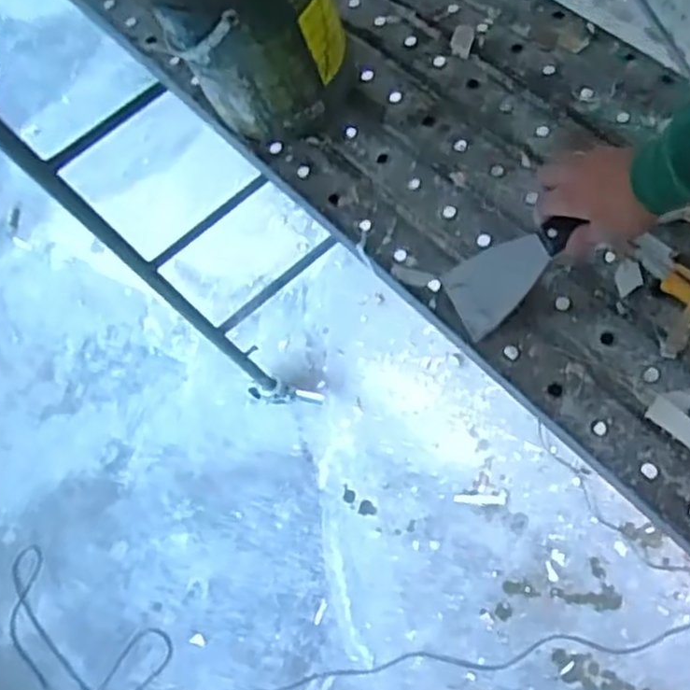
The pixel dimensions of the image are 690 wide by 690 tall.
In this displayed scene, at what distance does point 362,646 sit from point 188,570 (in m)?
0.63

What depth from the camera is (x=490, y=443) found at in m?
2.52

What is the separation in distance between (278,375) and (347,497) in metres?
0.51

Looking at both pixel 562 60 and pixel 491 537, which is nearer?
pixel 562 60

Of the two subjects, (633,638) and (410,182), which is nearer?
(410,182)

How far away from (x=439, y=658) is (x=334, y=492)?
2.053ft

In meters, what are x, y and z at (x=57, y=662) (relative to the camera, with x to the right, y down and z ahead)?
(-0.886, 0.997, 2.515)

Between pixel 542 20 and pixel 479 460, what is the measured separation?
1.87m

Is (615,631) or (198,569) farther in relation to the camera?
(198,569)

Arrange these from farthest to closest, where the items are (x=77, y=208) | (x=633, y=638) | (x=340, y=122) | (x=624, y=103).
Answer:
(x=633, y=638), (x=77, y=208), (x=340, y=122), (x=624, y=103)

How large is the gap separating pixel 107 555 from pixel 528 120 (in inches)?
90.11

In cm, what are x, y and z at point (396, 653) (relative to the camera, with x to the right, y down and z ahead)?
(16.4, 94.1, 228.2)

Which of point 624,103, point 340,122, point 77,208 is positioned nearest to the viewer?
point 624,103

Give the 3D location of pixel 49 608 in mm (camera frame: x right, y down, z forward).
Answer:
(-942, 854, 2599)

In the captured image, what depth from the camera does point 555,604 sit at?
7.260 feet

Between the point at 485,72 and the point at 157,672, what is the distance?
7.263 feet

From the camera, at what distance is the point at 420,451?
256.3 centimetres

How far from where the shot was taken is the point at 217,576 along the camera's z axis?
8.179ft

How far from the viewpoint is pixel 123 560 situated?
2.60 m

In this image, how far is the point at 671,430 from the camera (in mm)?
583

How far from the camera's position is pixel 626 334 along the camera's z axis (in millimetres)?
630

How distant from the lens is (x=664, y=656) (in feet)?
6.81

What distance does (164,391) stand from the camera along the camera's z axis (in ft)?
9.54
